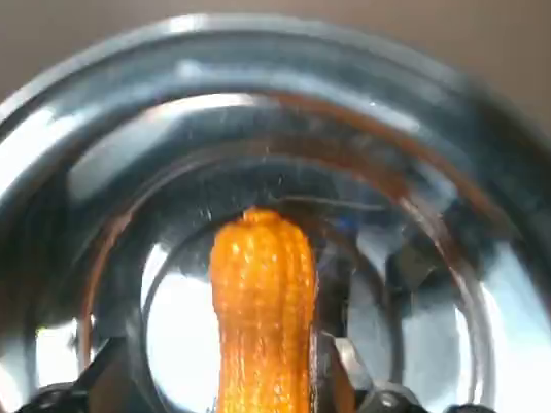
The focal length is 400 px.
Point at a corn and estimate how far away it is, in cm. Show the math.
Position in the image: (264, 319)
Endpoints: (218, 330), (310, 330)
Apparent size = 310 - 218 = 92 px
True size ≈ 3.0 cm
Depth = focal length · true size / apparent size = 400 · 3.0 / 92 = 13.0 cm
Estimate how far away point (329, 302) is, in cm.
16.6
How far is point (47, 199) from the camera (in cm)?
19.2
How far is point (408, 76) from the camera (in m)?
0.13
